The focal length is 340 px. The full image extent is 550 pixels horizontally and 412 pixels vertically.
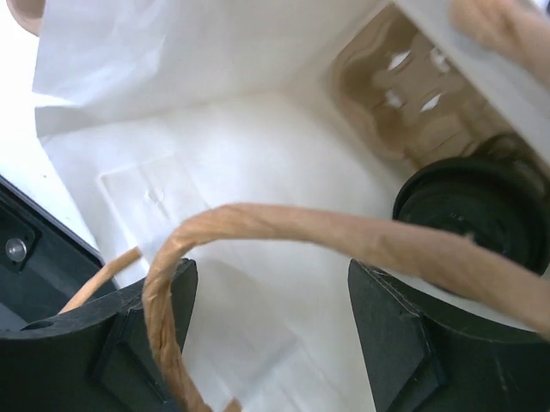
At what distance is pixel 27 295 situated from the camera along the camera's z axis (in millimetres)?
439

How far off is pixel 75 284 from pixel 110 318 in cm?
41.3

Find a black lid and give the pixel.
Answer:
(478, 206)

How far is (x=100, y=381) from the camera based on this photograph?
68 mm

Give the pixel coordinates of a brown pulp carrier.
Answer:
[411,90]

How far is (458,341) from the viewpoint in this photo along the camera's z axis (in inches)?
2.35

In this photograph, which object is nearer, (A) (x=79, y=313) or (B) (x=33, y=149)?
(A) (x=79, y=313)

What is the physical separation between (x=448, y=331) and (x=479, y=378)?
0.45 inches

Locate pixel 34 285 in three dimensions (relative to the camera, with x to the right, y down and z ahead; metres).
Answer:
(-0.309, 0.104, 0.433)

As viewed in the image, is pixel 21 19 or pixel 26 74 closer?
pixel 21 19

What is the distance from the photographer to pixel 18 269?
43.0 centimetres

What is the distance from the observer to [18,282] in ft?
1.434

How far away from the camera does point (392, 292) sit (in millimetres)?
98

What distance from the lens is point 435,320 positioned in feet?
0.246

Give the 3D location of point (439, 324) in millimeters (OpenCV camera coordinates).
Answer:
(35, 25, 71)

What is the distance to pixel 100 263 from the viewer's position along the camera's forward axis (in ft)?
1.371

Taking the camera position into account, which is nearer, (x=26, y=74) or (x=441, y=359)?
(x=441, y=359)

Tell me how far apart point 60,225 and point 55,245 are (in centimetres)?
2.8

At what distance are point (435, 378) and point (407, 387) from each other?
17mm
